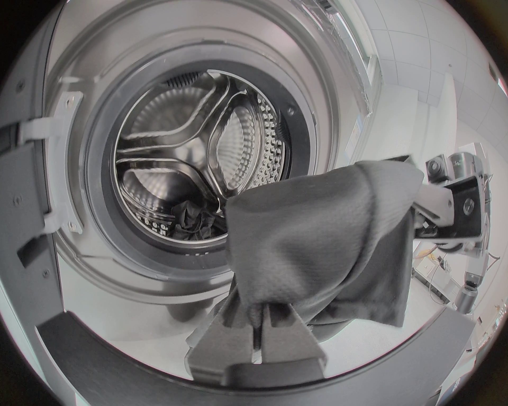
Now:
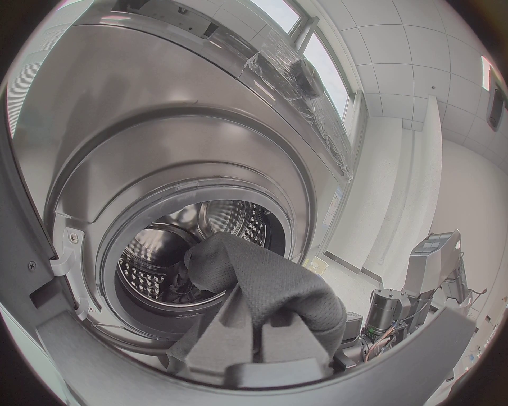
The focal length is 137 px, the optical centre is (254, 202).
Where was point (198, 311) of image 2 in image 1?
[207, 249]
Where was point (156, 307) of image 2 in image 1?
[158, 240]
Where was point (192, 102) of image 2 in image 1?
out of view
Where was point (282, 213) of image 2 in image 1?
[309, 112]
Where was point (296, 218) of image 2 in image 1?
[320, 130]
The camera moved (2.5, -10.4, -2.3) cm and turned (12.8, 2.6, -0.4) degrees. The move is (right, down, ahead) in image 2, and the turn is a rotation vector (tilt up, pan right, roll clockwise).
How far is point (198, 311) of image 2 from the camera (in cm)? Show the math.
Match in image 1: (207, 249)
Lens distortion: too large to triangulate
Depth ≈ 25.5 cm
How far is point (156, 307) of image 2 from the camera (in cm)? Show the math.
Match in image 1: (158, 240)
Lens distortion: too large to triangulate
Depth ≈ 19.2 cm
